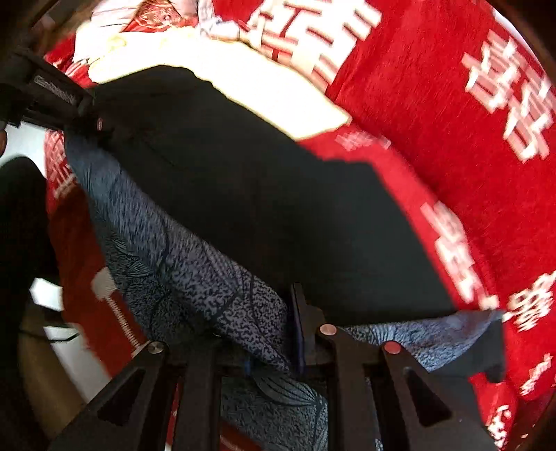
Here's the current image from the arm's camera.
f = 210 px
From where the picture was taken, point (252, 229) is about 0.143 m away.
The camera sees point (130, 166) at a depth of 0.141 m.
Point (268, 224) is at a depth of 0.148 m.
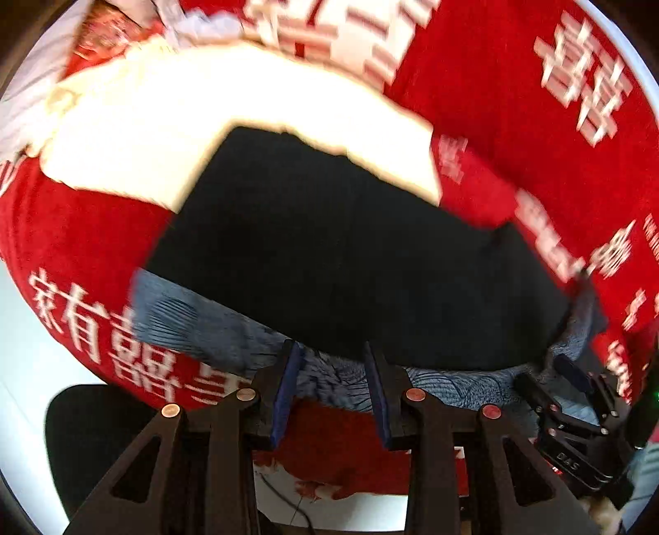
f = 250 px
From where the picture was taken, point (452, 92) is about 0.319 m away.
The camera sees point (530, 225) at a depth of 0.338 m.
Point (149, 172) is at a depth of 0.162 m.
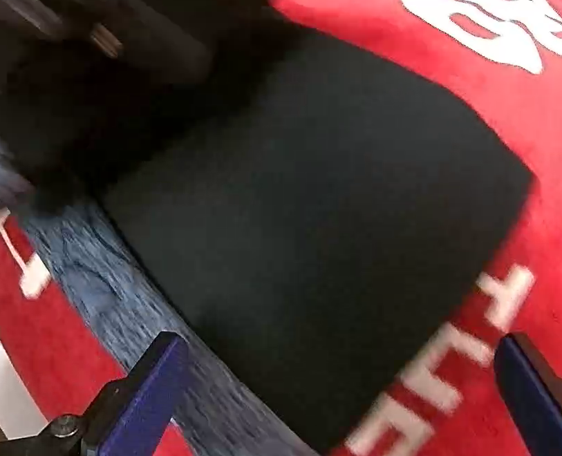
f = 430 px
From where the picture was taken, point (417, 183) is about 0.183 m away.
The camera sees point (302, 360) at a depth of 0.157 m.
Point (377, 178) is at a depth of 0.186 m.
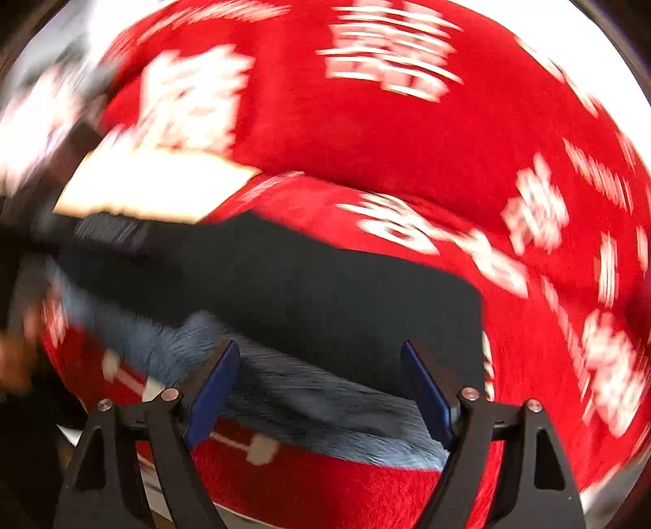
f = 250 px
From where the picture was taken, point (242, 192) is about 0.428 m away.
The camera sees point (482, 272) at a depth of 0.315 m.
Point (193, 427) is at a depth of 0.061 m.
